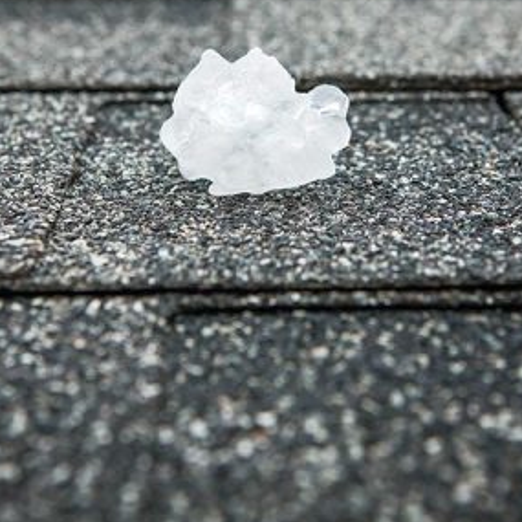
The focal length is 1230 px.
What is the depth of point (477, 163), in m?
0.341
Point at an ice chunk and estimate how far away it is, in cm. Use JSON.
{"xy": [253, 127], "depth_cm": 32.7}
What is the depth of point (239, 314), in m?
0.279
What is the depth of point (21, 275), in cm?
29.0
